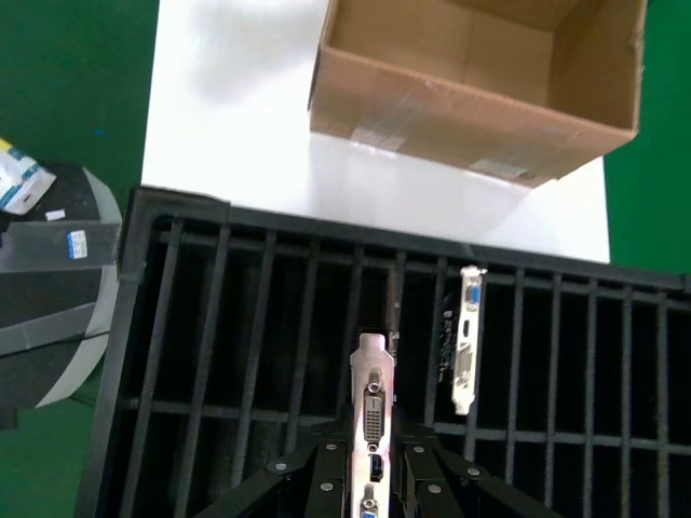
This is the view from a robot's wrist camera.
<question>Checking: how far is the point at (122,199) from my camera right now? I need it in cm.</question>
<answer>117.1</answer>
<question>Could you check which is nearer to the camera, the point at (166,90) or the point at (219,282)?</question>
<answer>point at (219,282)</answer>
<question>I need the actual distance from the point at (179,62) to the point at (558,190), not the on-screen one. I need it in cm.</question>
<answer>51.0</answer>
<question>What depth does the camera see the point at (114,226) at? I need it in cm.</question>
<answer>90.4</answer>
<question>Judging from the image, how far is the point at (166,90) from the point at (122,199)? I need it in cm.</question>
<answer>79.2</answer>
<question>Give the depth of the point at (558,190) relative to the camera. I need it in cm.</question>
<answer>56.5</answer>
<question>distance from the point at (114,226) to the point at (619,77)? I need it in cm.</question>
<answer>92.1</answer>
